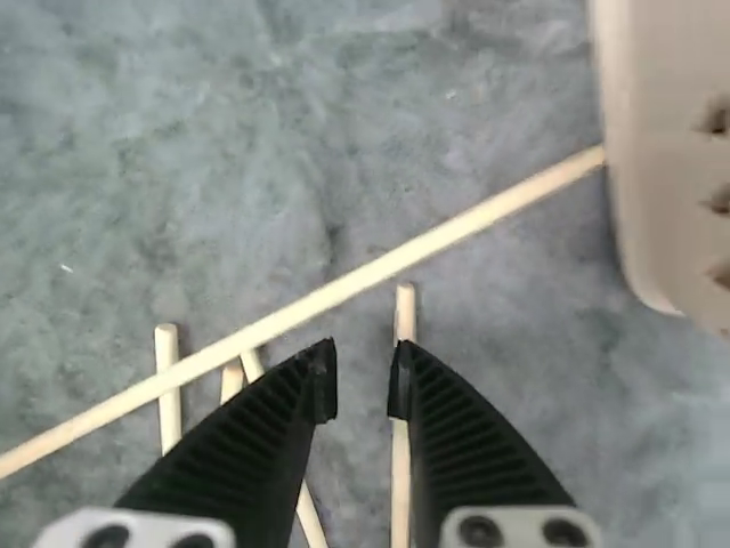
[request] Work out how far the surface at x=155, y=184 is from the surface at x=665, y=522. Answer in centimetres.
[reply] 20 centimetres
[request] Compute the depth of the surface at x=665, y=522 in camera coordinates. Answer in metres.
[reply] 0.18 metres
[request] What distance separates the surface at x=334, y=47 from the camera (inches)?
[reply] 5 inches
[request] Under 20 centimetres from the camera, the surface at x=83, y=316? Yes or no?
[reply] yes
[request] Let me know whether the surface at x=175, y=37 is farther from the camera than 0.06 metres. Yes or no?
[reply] yes
